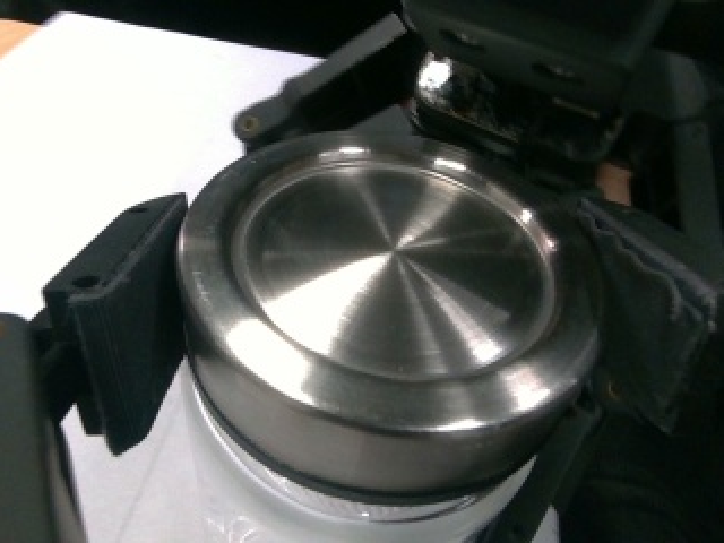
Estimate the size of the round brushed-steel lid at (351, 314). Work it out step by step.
Real span ≈ 6.3 cm
Opposite edges: (191, 314), (596, 314)
Span in pixels = 596 − 191 = 405 px
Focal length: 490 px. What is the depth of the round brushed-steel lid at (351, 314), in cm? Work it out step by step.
Distance from the camera = focal length × real span / span in pixels = 490 × 6.3 / 405 = 7.6 cm
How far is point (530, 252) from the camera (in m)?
0.084
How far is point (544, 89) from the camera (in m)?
0.096
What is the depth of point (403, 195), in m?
0.090
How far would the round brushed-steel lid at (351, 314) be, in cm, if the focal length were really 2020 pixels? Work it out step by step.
Distance from the camera = focal length × real span / span in pixels = 2020 × 6.3 / 405 = 31.4 cm
